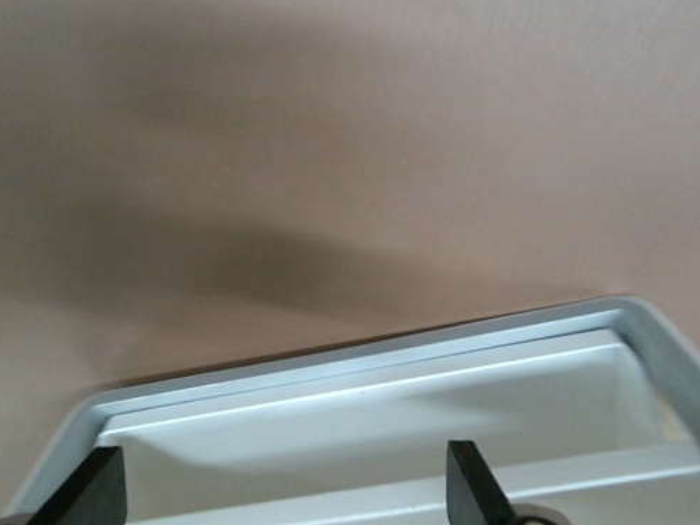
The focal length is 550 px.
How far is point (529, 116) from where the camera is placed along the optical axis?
212 mm

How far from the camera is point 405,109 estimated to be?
21.1cm

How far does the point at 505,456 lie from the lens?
0.255 metres

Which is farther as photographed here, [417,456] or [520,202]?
[417,456]

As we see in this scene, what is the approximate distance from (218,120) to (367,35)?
6.6cm

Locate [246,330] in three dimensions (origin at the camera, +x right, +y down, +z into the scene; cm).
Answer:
(-5.0, 3.3, 26.3)

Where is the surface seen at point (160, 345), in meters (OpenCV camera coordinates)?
(-0.094, 0.041, 0.268)

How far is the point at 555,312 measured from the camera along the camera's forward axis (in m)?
0.248

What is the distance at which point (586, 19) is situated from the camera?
0.195 m

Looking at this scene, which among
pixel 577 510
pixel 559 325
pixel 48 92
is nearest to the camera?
pixel 577 510

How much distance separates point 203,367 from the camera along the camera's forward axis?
274mm

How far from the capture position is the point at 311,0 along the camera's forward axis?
7.59 inches

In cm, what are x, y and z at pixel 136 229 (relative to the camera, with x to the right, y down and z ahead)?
(-9.5, -1.5, 23.8)

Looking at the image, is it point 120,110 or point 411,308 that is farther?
point 411,308

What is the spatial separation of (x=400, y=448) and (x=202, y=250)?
0.127m

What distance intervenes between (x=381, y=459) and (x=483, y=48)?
7.19 inches

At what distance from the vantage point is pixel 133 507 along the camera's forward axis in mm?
272

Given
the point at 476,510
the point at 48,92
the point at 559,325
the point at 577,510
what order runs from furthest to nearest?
the point at 559,325, the point at 48,92, the point at 577,510, the point at 476,510

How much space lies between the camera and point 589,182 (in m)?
0.225

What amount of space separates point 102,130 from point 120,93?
18mm

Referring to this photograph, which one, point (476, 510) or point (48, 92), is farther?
point (48, 92)

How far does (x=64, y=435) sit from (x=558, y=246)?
0.241m

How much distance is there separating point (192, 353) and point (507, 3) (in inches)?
8.13
